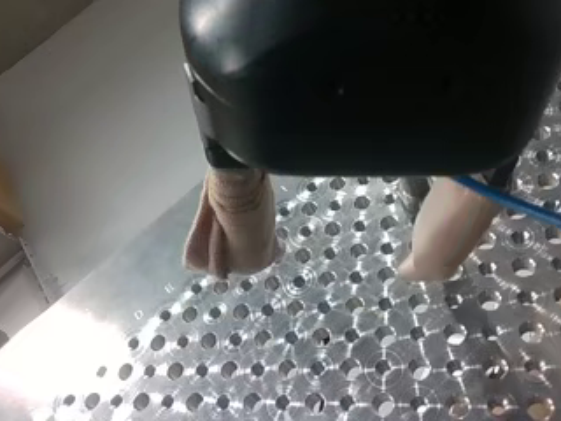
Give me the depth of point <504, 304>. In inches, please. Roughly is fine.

8 in

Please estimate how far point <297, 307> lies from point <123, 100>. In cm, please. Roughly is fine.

160 cm

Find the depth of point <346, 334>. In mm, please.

227 mm

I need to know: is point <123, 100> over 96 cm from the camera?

yes

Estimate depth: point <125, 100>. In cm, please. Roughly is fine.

171 cm

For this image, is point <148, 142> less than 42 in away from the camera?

no

